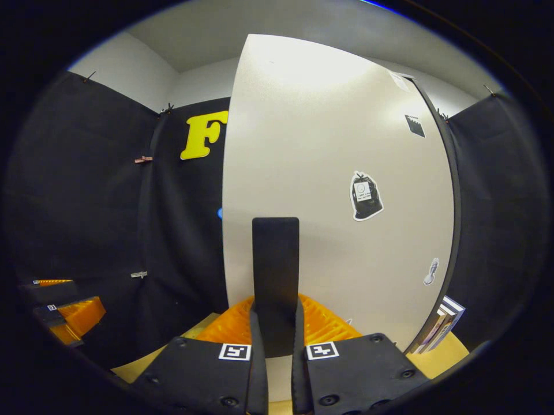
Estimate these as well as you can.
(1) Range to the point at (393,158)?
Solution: About 12.8 centimeters from the camera.
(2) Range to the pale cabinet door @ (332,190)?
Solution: About 12.8 centimeters from the camera.
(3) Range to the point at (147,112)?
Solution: About 75.3 centimeters from the camera.
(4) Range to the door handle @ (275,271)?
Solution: About 10.1 centimeters from the camera.
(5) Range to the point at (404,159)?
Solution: About 12.8 centimeters from the camera.
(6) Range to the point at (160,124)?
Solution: About 79.2 centimeters from the camera.
